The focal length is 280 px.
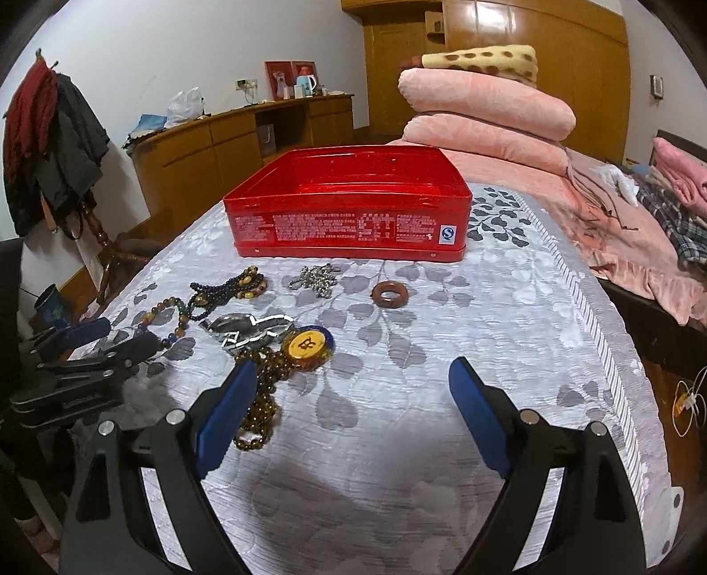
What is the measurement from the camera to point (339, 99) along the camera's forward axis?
7.268 ft

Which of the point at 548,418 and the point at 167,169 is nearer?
the point at 548,418

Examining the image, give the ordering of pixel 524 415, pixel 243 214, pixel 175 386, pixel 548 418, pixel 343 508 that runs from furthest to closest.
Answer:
pixel 243 214 → pixel 175 386 → pixel 548 418 → pixel 343 508 → pixel 524 415

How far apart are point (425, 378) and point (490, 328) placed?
0.225ft

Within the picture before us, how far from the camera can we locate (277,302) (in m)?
0.23

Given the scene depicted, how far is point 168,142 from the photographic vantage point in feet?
3.58

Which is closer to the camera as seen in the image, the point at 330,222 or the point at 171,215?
the point at 330,222

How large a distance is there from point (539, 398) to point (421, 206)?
6.92 inches

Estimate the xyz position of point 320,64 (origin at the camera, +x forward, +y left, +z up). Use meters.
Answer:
(2.349, 0.374, 2.549)

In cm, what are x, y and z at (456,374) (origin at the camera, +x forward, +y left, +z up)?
(10.4, -4.3, -3.6)

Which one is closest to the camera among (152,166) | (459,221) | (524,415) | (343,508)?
(524,415)

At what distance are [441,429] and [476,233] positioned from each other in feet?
0.77

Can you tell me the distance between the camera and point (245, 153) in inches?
62.56

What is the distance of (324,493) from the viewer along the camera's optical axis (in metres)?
0.11

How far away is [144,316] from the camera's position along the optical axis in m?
0.22

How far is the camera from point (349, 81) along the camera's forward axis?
289.5cm

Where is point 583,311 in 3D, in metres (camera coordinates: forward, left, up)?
(0.188, -0.215, -0.021)

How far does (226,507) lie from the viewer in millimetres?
98

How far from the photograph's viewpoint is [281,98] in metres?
2.12

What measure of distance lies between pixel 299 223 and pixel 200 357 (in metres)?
0.15

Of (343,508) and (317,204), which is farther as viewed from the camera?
(317,204)

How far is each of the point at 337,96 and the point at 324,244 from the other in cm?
262.6

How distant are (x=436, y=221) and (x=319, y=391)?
0.17 m
